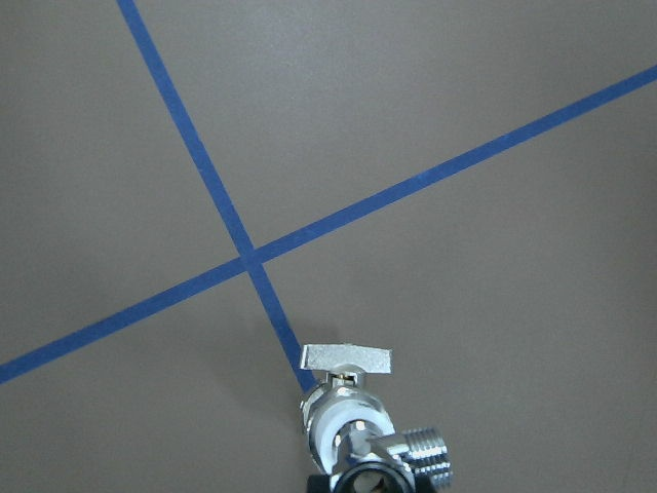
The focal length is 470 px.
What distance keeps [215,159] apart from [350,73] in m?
0.108

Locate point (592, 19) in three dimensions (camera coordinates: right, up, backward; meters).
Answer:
(0.195, 0.166, -0.347)

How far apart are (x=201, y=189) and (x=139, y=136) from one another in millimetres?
52

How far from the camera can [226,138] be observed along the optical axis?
0.304 metres

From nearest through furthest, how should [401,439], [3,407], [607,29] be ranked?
[401,439], [3,407], [607,29]

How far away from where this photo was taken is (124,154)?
29.6cm

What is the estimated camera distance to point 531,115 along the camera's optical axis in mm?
331

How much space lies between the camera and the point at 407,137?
0.318 metres

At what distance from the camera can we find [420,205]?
313mm

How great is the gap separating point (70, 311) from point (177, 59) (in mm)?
172

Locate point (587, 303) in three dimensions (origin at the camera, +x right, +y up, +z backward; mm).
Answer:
(174, -39, -317)

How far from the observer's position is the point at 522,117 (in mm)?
330

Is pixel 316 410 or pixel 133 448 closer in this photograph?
pixel 316 410

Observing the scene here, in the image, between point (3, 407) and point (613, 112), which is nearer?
point (3, 407)

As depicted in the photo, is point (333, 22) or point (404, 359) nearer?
point (404, 359)

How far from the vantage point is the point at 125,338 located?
11.12 inches

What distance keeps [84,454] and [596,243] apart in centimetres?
35.0

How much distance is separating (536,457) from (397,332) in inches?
4.68

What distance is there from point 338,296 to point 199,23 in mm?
202

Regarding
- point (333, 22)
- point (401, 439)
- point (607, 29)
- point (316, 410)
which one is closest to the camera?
point (401, 439)

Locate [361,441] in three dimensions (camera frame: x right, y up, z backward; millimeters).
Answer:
(12, -74, -178)

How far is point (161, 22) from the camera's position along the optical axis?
31.0cm

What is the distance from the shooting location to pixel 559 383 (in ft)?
1.012
